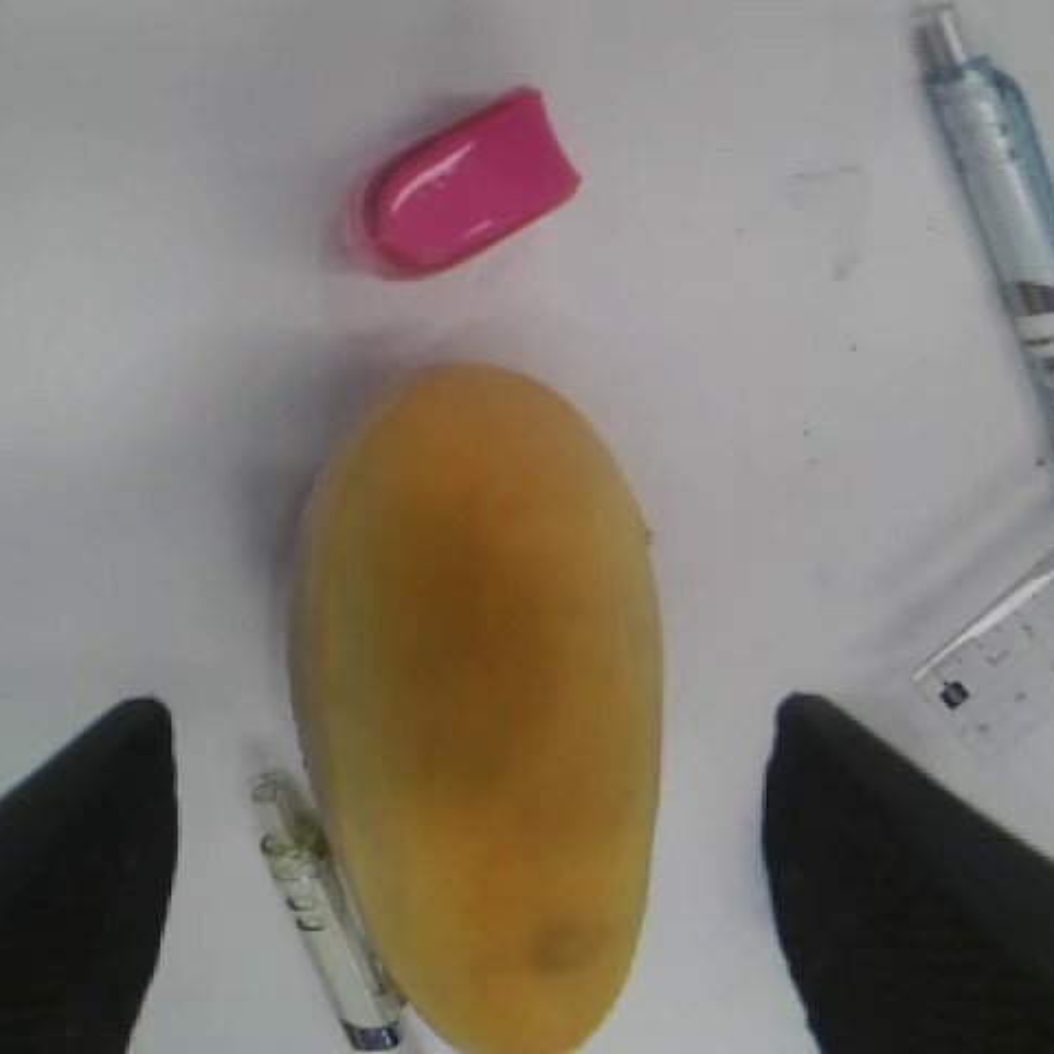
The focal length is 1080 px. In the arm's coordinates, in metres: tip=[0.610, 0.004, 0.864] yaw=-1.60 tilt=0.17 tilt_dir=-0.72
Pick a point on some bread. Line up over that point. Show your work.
Bread: pixel (486, 703)
Where the gripper would land: (446, 662)
Gap right in the image: about 0.006 m
Gap up in the image: about -0.006 m
Image right, in the arm's axes = (cos(yaw), sin(yaw)) = (cos(-1.60), sin(-1.60)) = (-0.029, -1.000)
Image up, in the arm's axes = (-sin(yaw), cos(yaw)) = (1.000, -0.029)
Move = gap right * image right + gap up * image up = 0.006 * (-0.029, -1.000) + (-0.006) * (1.000, -0.029) = (-0.006, -0.006) m
Goal = tip + move = (0.610, 0.004) + (-0.006, -0.006) = (0.604, -0.002) m
Length of the move = sqrt((-0.006)^2 + (-0.006)^2) = 0.008 m
Lined up to begin with (within 0.02 m)? 0.008 < 0.02, so yes
